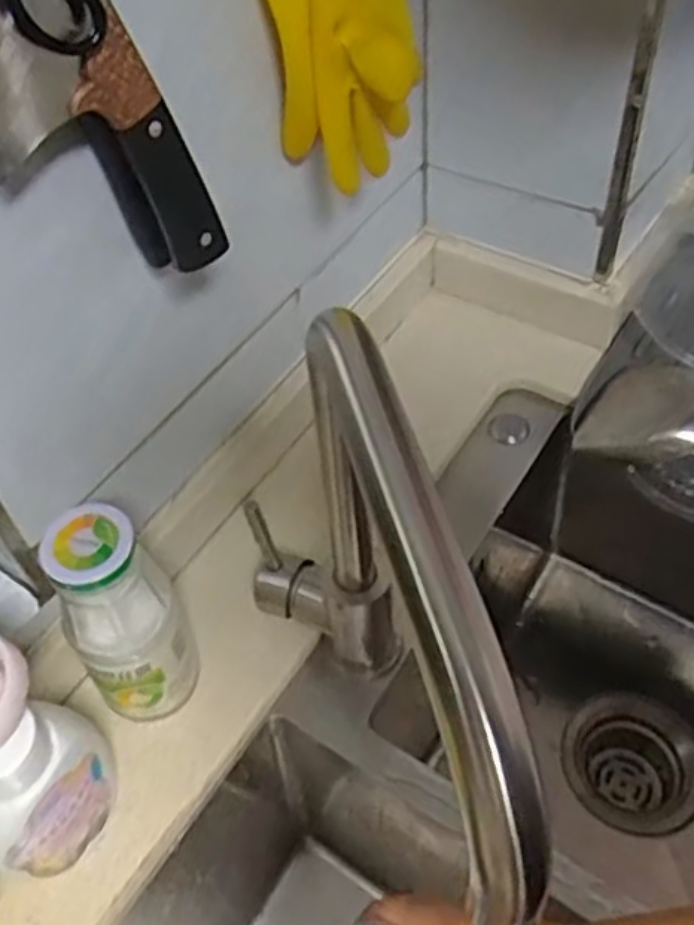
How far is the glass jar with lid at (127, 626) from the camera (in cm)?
50.4
